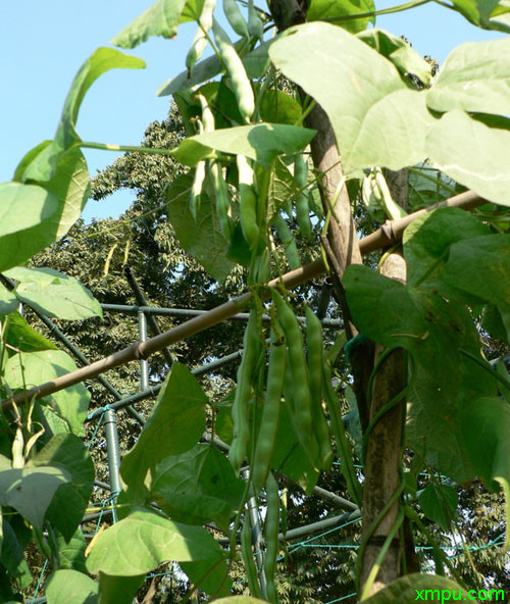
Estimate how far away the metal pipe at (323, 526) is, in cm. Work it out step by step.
Edge pixels: (279, 538), (359, 514)
True span ≈ 29.6 cm
Apparent span = √((359 - 279)² + (538 - 514)²) = 84 px
Focal length ≈ 690 px
Distance = focal length × true span / apparent span = 690 × 29.6 / 84 = 243.1 cm
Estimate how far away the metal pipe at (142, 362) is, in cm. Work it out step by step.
Edge pixels: (142, 311), (144, 390)
True span ≈ 32.1 cm
Apparent span = √((144 - 142)² + (390 - 311)²) = 79 px
Distance = focal length × true span / apparent span = 690 × 32.1 / 79 = 280.4 cm
